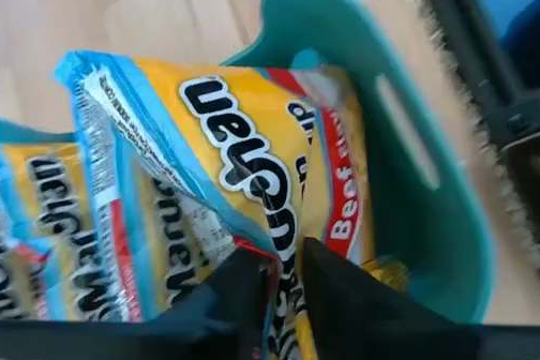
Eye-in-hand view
Q1. How much left-right adjustment before the fingers are lined up with the yellow-and-blue Maruchan packet seen at [254, 176]? Tell me briefly.
A1. About 0.8 centimetres left, I think.

